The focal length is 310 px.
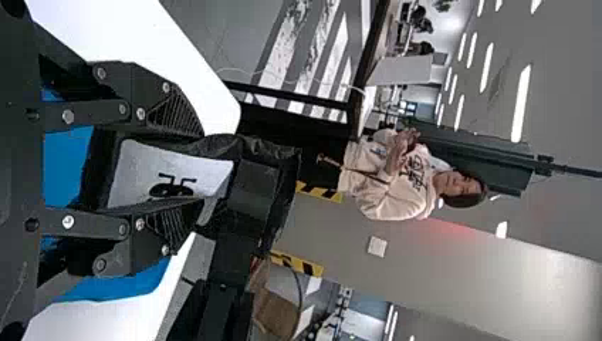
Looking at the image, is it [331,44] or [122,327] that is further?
[331,44]

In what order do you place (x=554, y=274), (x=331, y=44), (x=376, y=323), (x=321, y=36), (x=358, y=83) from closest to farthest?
(x=358, y=83) → (x=554, y=274) → (x=321, y=36) → (x=331, y=44) → (x=376, y=323)

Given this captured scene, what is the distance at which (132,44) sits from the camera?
0.437 meters

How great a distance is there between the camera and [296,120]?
1.902 metres

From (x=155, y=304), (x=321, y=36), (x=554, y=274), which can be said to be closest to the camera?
(x=155, y=304)

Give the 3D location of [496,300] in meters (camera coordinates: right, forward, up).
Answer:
(1.362, 2.129, -0.919)

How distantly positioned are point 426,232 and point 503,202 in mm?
2035

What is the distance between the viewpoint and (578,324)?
200.3 cm

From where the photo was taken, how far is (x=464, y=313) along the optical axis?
2.149 metres

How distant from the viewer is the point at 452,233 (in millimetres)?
2295

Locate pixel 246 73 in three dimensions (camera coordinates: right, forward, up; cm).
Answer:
(-39.6, 221.2, 69.3)

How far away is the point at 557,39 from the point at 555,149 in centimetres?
170.3

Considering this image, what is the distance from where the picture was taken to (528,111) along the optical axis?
4.314 metres

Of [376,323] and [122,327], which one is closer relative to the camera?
[122,327]

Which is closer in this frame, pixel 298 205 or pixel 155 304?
pixel 155 304

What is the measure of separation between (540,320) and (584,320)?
0.819ft

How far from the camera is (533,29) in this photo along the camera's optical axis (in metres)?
4.833

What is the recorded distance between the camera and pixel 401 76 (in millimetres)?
1266

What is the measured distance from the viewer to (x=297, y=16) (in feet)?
9.274

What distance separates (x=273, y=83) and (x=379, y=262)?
171.4 cm

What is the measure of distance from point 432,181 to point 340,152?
1.783 feet

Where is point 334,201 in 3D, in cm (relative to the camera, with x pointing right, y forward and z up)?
(26.9, 251.7, -26.0)

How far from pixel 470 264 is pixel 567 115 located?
2499 millimetres
